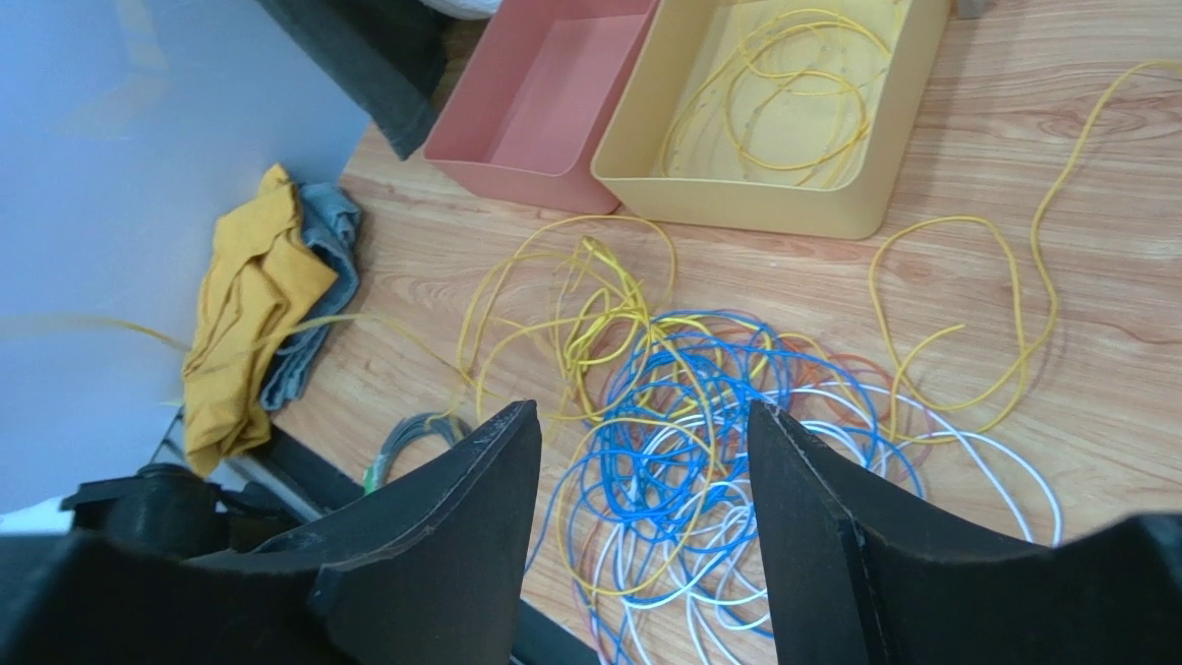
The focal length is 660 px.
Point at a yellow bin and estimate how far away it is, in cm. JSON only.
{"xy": [734, 116], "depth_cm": 46.6}
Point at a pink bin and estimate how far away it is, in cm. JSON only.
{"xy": [540, 87], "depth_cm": 60.1}
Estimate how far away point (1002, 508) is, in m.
0.30
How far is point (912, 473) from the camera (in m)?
0.32
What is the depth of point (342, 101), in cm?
77.9
